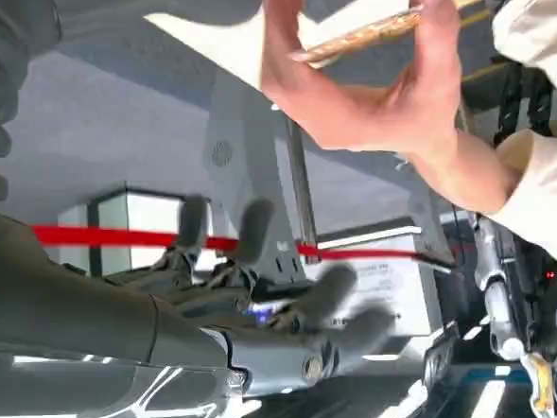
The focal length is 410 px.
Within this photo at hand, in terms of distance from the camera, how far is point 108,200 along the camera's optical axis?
321.6 centimetres

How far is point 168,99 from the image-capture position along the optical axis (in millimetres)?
2003

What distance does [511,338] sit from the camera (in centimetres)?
162.3

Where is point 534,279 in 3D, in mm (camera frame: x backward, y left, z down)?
(-1675, -1071, 295)

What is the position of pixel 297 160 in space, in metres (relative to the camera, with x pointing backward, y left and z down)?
(-2.305, -0.108, -0.273)

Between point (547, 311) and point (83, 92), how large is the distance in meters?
2.191

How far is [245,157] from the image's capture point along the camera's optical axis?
4.470 feet

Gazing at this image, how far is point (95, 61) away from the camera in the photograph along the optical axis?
1672 mm

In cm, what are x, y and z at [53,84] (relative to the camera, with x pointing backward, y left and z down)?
(-178.1, 97.3, -53.8)

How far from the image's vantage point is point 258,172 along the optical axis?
138.3cm

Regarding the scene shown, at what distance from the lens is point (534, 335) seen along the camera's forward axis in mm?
1644

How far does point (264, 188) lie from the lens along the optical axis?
138.2 cm

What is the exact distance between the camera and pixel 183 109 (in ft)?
6.924

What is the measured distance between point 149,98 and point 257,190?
943 mm

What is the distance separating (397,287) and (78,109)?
604.4 cm
